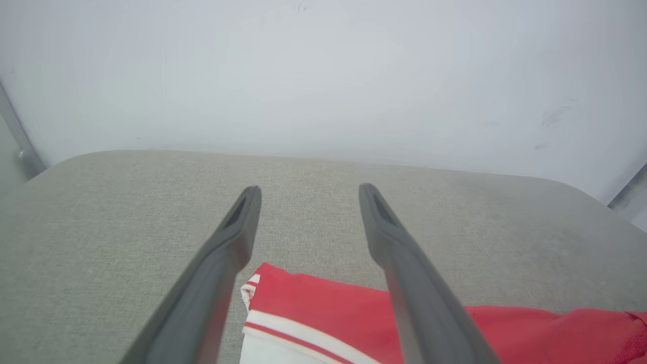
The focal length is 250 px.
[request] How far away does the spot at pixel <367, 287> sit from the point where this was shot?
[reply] 0.251 meters
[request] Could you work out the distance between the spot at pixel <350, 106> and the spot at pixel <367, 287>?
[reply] 0.458 meters
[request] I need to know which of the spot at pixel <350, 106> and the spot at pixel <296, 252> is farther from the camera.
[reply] the spot at pixel <350, 106>
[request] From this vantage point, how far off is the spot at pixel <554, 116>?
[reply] 0.683 meters
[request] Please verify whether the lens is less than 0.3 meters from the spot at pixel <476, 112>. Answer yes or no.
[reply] no
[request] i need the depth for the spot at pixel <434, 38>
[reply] 0.546 meters
